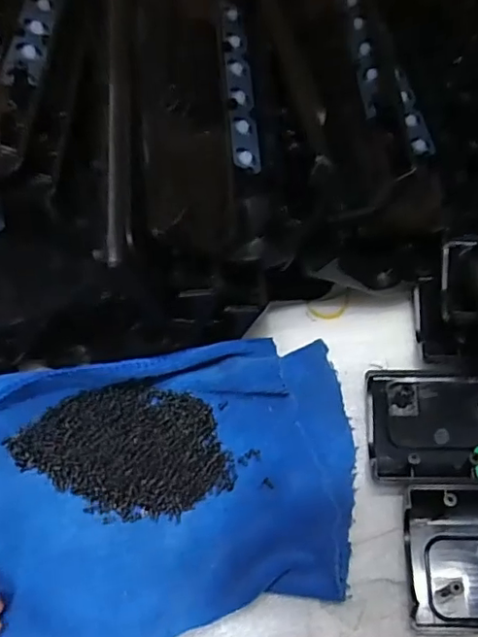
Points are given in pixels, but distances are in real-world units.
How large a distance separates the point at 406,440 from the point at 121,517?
0.510 feet

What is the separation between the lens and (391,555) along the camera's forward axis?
0.897ft

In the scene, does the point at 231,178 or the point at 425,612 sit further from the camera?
the point at 231,178

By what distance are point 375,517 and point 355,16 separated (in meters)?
0.30

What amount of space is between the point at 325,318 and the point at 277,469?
10.2cm

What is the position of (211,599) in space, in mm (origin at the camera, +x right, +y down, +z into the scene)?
(-13, 134, 262)

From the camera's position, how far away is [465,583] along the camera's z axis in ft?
0.84

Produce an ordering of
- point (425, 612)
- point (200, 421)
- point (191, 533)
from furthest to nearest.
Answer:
point (200, 421), point (191, 533), point (425, 612)

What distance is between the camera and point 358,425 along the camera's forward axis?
0.31m

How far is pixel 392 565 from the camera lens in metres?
0.27

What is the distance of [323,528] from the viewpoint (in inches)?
10.58

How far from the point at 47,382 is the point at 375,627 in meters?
0.21

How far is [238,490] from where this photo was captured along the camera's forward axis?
0.29 m

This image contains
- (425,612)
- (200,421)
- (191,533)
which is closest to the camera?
(425,612)

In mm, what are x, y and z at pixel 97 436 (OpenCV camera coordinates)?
(-75, 65, 313)

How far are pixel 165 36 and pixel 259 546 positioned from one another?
272mm

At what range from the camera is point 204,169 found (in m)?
0.32

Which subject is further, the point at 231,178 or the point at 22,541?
the point at 231,178

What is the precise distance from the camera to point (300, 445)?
29.9 cm

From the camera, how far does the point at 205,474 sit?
29.9 cm

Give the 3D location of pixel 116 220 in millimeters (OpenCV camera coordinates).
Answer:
(-52, -39, 264)

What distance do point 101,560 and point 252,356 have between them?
132mm
